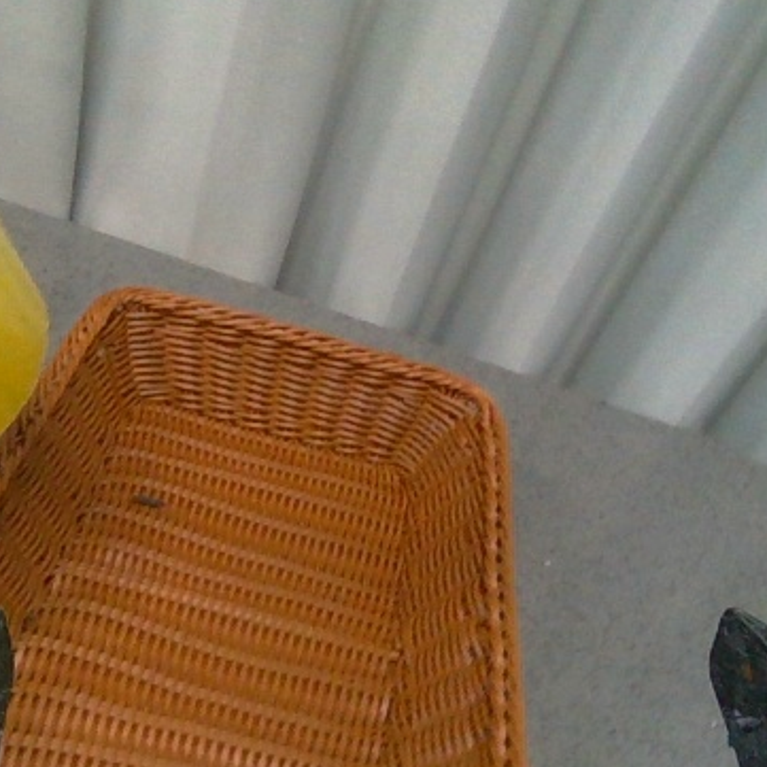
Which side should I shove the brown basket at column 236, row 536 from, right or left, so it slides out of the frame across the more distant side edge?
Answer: Left.
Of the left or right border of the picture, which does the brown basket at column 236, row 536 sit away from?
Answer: Right.
